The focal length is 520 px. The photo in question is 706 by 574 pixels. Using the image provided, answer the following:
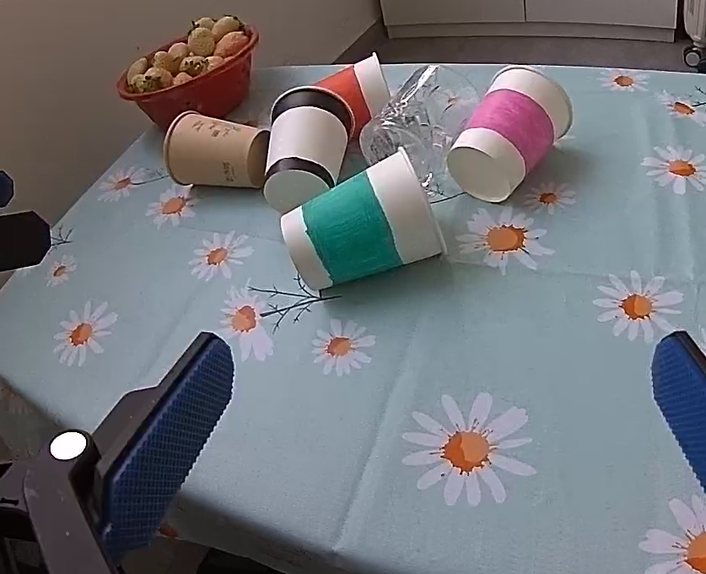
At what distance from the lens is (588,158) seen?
37.9cm

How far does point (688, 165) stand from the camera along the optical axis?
342 mm

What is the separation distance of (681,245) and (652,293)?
0.167 ft

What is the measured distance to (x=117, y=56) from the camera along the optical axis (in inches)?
31.73

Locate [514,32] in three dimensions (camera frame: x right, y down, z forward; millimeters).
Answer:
(522, -832, 1497)

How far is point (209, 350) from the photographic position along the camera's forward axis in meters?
0.110

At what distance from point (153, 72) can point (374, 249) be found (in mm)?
361

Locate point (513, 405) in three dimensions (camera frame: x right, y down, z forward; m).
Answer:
(0.083, 0.065, 0.264)

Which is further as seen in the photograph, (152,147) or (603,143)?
(152,147)

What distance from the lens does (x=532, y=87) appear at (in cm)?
34.8

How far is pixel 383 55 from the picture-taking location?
1607 mm

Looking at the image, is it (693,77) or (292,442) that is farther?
(693,77)

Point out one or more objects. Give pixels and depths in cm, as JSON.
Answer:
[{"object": "black-banded cup", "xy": [305, 147], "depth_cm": 38.3}, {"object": "green-banded cup", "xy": [364, 231], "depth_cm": 31.1}, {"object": "brown paper cup", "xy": [217, 161], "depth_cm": 43.1}, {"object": "pink-banded cup", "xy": [512, 134], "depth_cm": 33.8}]

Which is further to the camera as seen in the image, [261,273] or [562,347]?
[261,273]

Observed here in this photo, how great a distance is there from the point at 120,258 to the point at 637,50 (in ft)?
5.052

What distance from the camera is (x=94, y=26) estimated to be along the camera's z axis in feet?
2.421

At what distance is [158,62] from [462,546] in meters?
0.558

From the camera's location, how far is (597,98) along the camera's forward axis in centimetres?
43.3
